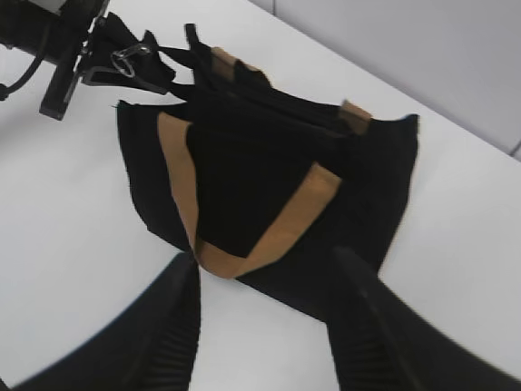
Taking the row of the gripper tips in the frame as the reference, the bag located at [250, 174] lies above it.
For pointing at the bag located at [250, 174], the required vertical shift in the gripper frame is down.
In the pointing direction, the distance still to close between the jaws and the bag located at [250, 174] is 0.228 metres.
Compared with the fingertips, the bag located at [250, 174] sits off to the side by 0.007 metres left.
